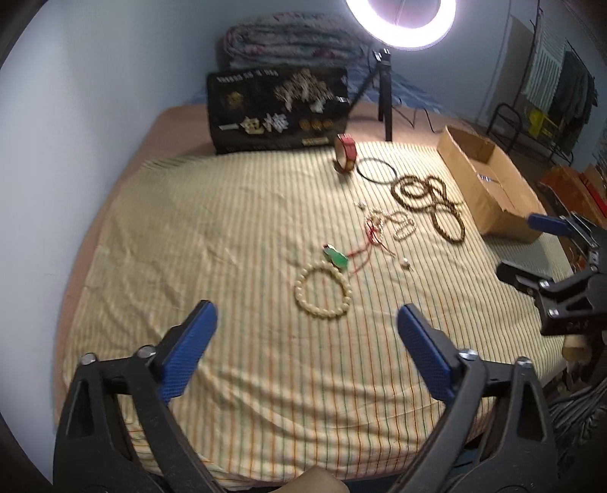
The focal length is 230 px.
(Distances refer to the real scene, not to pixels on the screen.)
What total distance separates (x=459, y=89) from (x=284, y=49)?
1.576 m

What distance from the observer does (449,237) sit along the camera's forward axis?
27.5 cm

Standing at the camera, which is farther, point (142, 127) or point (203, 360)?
point (142, 127)

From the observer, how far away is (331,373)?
18.5 centimetres

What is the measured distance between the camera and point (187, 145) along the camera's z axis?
39.1cm

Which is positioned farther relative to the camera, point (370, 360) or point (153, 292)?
point (153, 292)

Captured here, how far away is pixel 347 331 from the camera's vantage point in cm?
20.9

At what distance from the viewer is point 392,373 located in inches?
7.21

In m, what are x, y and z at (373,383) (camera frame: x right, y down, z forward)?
(0.064, 0.132, 0.178)

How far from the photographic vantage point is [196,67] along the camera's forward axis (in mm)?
638

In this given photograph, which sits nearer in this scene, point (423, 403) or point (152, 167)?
point (423, 403)

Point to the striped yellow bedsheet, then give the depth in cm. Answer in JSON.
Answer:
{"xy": [213, 235], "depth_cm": 26.7}

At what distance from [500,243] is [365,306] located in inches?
10.60

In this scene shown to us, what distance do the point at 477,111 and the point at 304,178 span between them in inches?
89.87

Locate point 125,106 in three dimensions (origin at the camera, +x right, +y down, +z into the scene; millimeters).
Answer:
(-378, -280, 322)

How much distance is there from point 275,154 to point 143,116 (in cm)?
37.0

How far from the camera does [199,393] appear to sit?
0.530 feet

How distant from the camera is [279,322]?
213 mm
